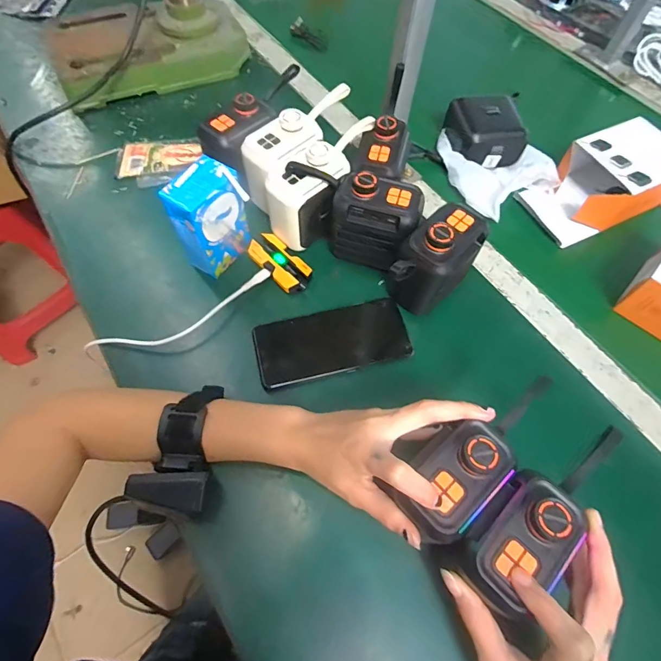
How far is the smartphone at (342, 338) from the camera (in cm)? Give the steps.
Edge pixels: (256, 360), (404, 324)
Real size across the line of sight ≈ 15.5 cm
Apparent size = √((404 − 256)² + (360 − 324)²) = 152 px
Focal length ≈ 400 px
Depth = focal length × real size ÷ apparent size = 400 × 15.5 ÷ 152 = 40.8 cm
